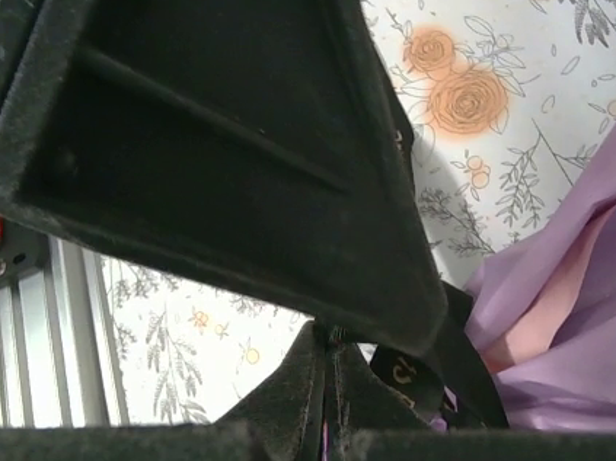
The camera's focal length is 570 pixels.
please estimate depth for the surface at x=443, y=204
In metres, please.
=> 0.310 meters
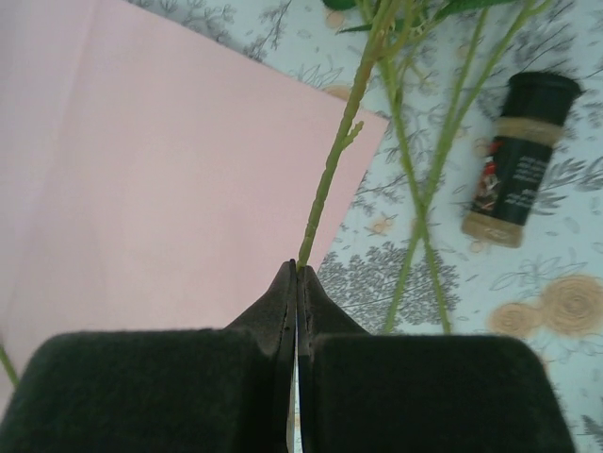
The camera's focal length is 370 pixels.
please estimate depth for the surface at x=503, y=199
In metres, please.
=> 0.228 meters
